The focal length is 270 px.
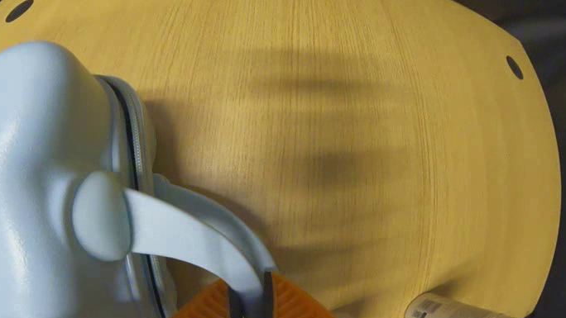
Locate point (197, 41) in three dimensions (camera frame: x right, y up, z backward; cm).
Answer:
(-7.5, 12.3, -21.0)

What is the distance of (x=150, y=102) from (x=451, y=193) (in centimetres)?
30.3

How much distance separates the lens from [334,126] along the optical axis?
0.219 meters

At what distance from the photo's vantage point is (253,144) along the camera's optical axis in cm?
20.1

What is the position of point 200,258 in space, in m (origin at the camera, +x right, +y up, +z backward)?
(-0.035, -0.049, -0.103)

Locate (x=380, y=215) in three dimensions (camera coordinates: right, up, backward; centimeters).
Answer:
(8.5, -5.4, -21.3)

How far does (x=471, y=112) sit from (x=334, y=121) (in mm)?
202

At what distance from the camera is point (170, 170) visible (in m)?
0.186

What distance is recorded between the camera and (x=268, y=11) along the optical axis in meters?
0.232

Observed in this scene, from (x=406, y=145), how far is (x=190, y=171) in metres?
0.193

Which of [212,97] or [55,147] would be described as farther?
[212,97]

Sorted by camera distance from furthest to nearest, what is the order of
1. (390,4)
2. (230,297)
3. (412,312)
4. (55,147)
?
(390,4), (412,312), (230,297), (55,147)

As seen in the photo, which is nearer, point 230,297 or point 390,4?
point 230,297

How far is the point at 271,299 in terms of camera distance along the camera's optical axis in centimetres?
10.5

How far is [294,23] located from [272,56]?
5.7 cm

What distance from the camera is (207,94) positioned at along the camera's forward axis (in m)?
0.202

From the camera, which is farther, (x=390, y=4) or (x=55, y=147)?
(x=390, y=4)

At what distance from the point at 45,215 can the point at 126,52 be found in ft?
0.657

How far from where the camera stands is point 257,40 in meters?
0.222

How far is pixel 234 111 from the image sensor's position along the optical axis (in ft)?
0.667

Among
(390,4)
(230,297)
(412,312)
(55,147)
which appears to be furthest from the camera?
(390,4)

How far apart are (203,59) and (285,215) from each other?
0.536ft

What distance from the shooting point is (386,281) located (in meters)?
0.204
